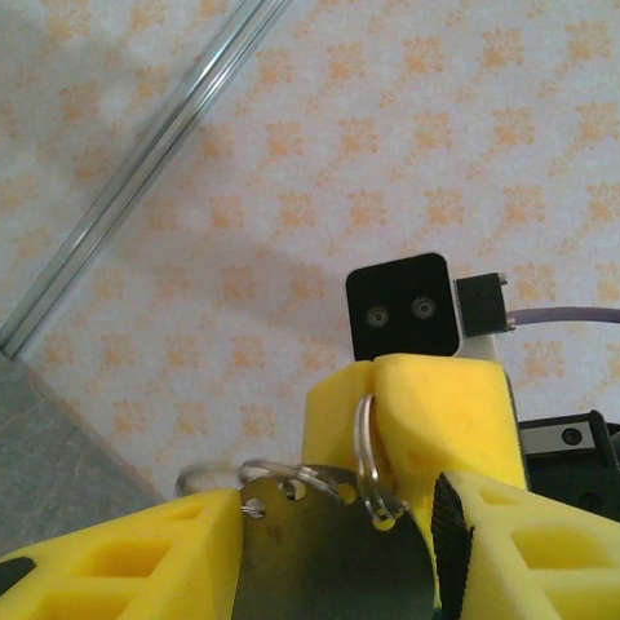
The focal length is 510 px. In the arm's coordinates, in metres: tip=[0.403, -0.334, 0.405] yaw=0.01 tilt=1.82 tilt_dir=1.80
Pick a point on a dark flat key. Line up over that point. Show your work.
Dark flat key: at (326, 556)
Going straight down, the gripper lands at: (338, 499)
Error right in the image ≈ 0.003 m
Error up in the image ≈ -0.006 m
Image right, in the arm's axes = (cos(yaw), sin(yaw)) = (cos(0.01), sin(0.01)) = (1.000, 0.010)
Image up, in the arm's axes = (-sin(yaw), cos(yaw)) = (-0.010, 1.000)
Move = error right × image right + error up × image up = 0.003 × (1.000, 0.010) + (-0.006) × (-0.010, 1.000) = (0.003, -0.006) m
Target = tip + move = (0.403, -0.334) + (0.003, -0.006) = (0.406, -0.340) m
Length of the move = √(0.003² + (-0.006)²) = 0.007 m
Lined up before the move (within 0.02 m)? 0.007 < 0.02, so yes
